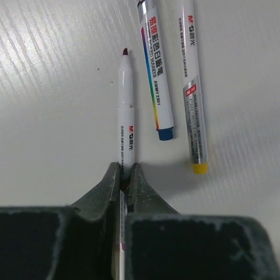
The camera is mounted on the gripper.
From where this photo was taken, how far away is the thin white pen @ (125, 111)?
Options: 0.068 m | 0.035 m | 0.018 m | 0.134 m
0.134 m
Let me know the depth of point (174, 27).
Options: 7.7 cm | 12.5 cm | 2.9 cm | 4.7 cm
12.5 cm
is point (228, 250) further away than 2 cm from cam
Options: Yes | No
Yes
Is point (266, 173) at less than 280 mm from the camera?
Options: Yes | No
Yes
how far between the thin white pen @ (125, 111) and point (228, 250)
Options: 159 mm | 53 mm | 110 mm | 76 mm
110 mm
